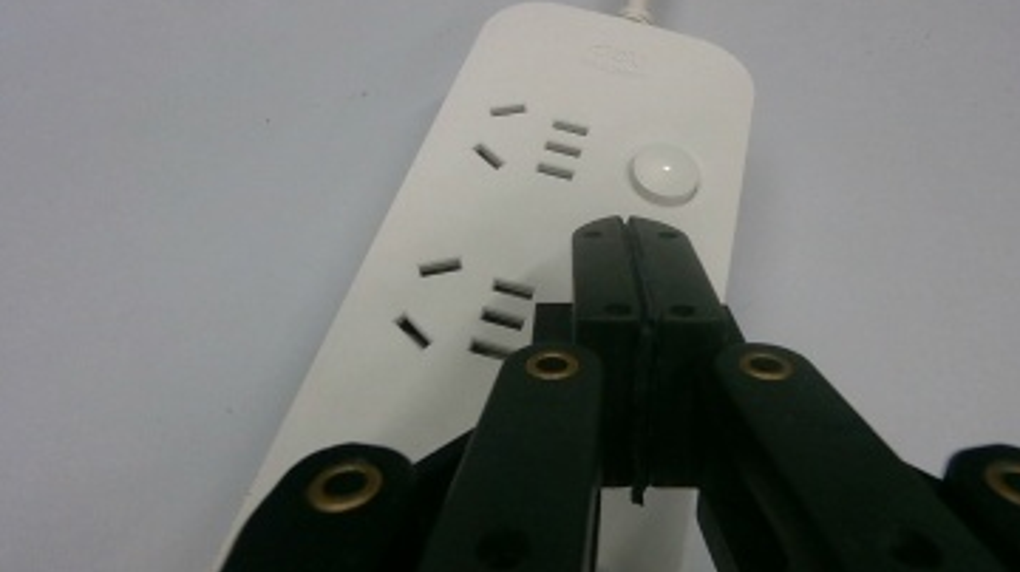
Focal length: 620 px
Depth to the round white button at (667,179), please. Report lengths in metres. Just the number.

0.133

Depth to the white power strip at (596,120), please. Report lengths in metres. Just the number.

0.141

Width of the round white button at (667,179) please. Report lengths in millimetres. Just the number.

15

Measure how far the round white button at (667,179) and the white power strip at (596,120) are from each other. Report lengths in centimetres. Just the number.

2.3

